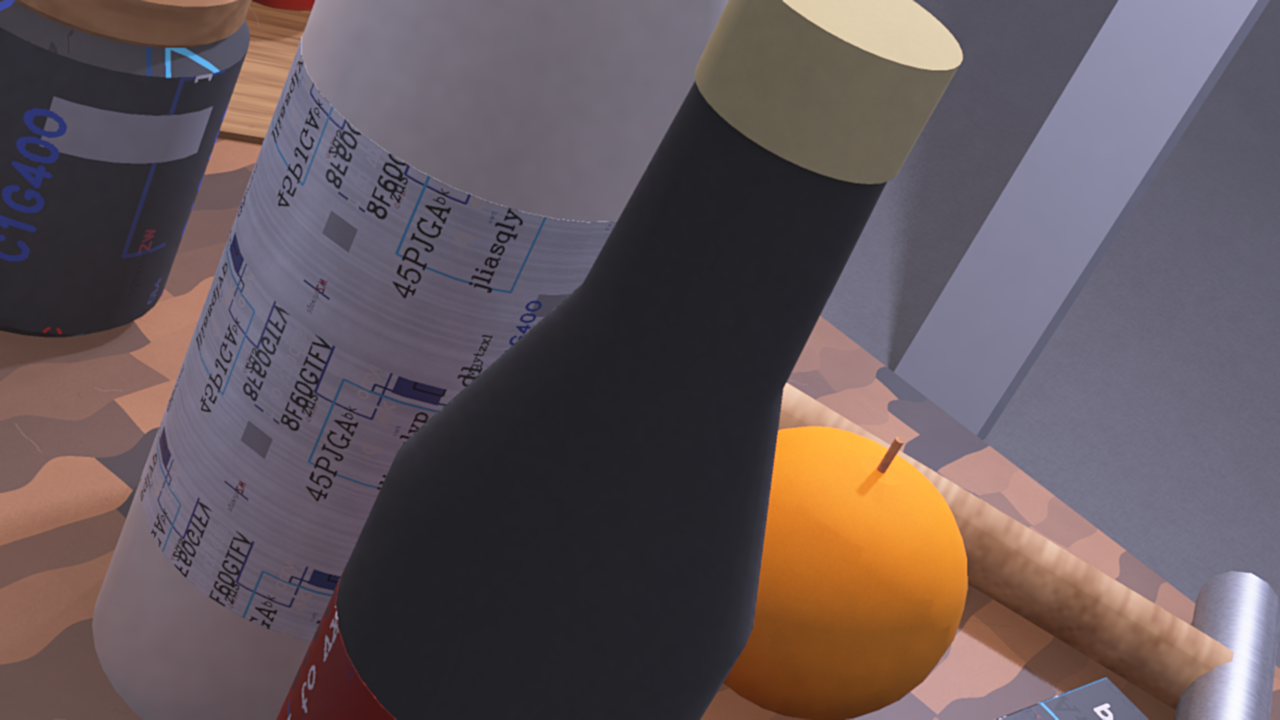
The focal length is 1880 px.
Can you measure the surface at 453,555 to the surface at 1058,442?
1.93 m.
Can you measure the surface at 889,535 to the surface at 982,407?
1.57 m.
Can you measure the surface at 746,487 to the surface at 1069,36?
3.39 m.
